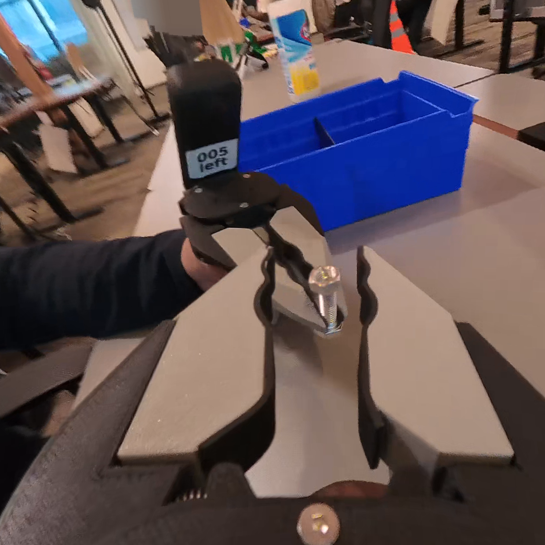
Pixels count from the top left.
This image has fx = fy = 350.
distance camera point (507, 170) Close to 407 millimeters.
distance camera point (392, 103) Close to 525 millimeters.
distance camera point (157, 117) Close to 5250 millimeters.
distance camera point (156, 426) Close to 70 millimeters.
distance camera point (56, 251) Close to 421 millimeters.
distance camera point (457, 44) Close to 3709 millimeters.
